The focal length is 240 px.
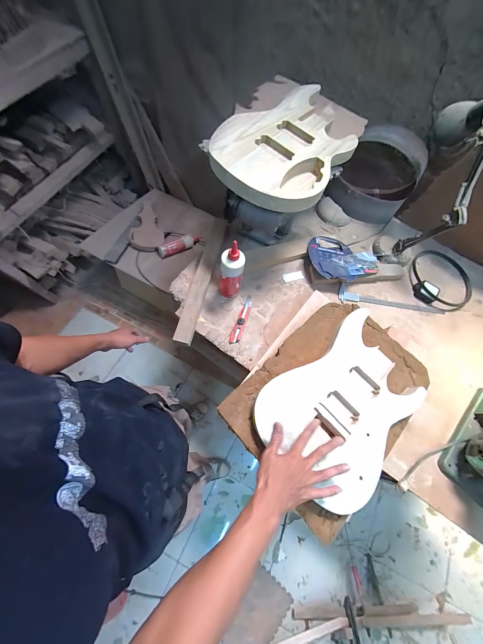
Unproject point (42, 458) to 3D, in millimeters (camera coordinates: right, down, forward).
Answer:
(-168, 115, 201)

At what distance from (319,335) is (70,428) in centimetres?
58.1

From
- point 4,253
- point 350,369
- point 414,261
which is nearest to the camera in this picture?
point 350,369

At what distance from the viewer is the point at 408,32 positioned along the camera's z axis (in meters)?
0.708

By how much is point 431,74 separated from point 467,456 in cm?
110.1

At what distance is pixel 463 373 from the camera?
2.536 ft

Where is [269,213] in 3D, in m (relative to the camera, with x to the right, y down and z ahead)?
(0.071, -0.277, 0.609)

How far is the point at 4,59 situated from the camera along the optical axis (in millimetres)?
738

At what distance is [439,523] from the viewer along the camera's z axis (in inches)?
46.32

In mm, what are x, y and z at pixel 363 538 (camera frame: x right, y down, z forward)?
(589, 1046, 1150)

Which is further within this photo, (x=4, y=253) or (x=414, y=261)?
(x=4, y=253)

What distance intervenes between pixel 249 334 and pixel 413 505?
50.93 inches

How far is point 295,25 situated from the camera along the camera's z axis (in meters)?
0.677

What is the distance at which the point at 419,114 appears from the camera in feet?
2.652

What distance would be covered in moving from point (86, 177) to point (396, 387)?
181.2cm

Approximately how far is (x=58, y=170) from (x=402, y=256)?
1.566 meters

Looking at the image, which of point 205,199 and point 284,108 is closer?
point 284,108

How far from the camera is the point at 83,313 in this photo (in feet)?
4.626

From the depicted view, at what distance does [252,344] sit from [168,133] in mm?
1100

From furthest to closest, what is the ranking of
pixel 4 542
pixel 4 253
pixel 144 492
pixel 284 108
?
pixel 4 253
pixel 284 108
pixel 144 492
pixel 4 542

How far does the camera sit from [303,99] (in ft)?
2.314

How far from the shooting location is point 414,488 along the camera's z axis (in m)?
0.644

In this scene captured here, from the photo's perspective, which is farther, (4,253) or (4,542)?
(4,253)
